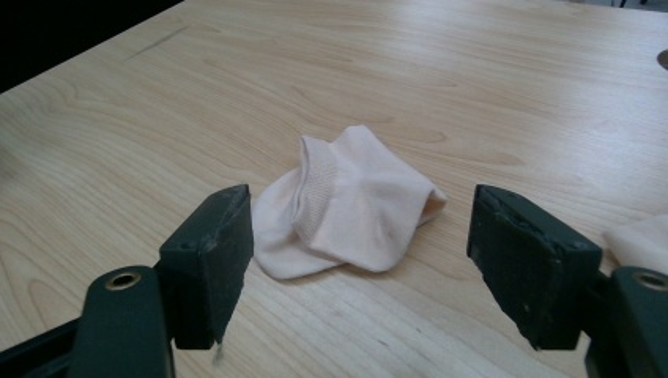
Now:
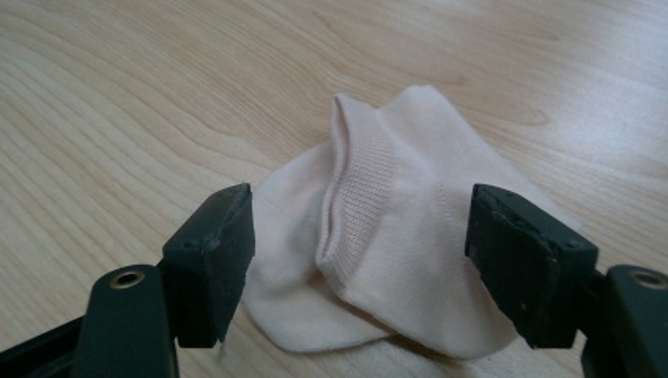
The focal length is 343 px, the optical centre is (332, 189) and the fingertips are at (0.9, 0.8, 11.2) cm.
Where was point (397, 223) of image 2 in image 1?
[339, 202]
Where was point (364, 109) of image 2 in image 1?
[320, 143]
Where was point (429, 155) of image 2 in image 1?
[358, 164]
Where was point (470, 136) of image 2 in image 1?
[383, 151]
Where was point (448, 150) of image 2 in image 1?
[369, 160]
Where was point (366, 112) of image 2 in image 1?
[321, 145]
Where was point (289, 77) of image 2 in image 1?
[277, 130]
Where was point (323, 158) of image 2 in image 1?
[297, 174]
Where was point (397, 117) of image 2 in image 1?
[342, 146]
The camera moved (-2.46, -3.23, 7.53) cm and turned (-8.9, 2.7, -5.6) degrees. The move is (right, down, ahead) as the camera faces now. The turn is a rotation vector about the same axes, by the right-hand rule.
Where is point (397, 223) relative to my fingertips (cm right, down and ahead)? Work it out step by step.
In image 1: (339, 202)
Lens distortion: small
With the camera's turn undone = (339, 202) rotated by (8.9, -2.7, 5.6) degrees = (324, 148)
Disparity in y = 148 - 223 = -75 px
Pixels from centre = 148 - 189 = -41 px
Depth = (focal length * move down - pixels from centre * move ahead) / disparity = (343 * (-3.23) - (-41) * 7.53) / (-75) = (-1107.89 - (-308.73)) / (-75) = -799.16 / (-75) = 10.7 cm
Right of the camera = (x - centre x) * depth / focal length = (397 - 332) * 10.7 / 343 = 2.0 cm
Down from the camera = (y - centre y) * depth / focal length = (223 - 189) * 10.7 / 343 = 1.1 cm
From the fingertips = (right, down, depth) - fingertips = (2.0, 1.1, 10.7) - (0.9, 0.8, 11.2) = (1.1, 0.3, -0.5) cm
If I closed now, would that point be between the fingertips? yes
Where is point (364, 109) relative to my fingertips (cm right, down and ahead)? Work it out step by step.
In image 1: (320, 143)
Lens distortion: small
With the camera's turn undone = (320, 143) rotated by (8.9, -2.7, 5.6) degrees = (310, 85)
Disparity in x = 310 - 364 = -54 px
Pixels from centre = 310 - 332 = -22 px
Depth = (focal length * move right - pixels from centre * move ahead) / disparity = (343 * (-2.46) - (-22) * 7.53) / (-54) = (-843.78 - (-165.66)) / (-54) = -678.12 / (-54) = 12.6 cm
Right of the camera = (x - centre x) * depth / focal length = (364 - 332) * 12.6 / 343 = 1.2 cm
Down from the camera = (y - centre y) * depth / focal length = (109 - 189) * 12.6 / 343 = -2.9 cm
From the fingertips = (right, down, depth) - fingertips = (1.2, -2.9, 12.6) - (0.9, 0.8, 11.2) = (0.3, -3.7, 1.4) cm
If I closed now, would that point be between the fingertips? no
